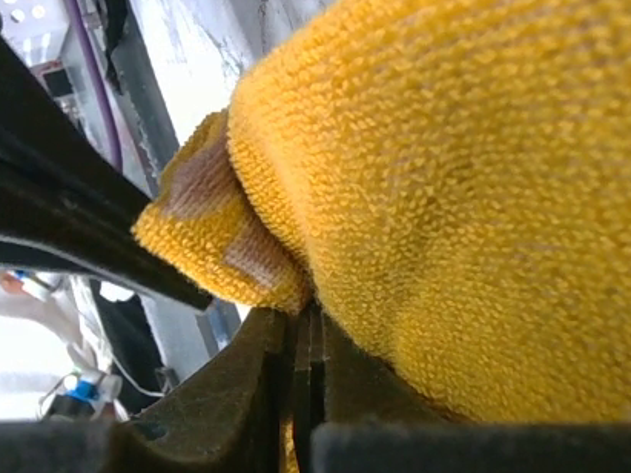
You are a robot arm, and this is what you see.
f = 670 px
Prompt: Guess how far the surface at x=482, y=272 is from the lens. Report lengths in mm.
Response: 82 mm or so.

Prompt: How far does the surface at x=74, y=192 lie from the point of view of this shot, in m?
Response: It's 0.122 m away.

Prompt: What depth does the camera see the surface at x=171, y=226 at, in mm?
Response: Depth: 125 mm.

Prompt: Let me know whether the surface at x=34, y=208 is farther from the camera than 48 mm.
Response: yes

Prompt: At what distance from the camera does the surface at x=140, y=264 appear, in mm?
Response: 132 mm, roughly.

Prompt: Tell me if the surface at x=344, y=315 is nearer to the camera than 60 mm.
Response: no

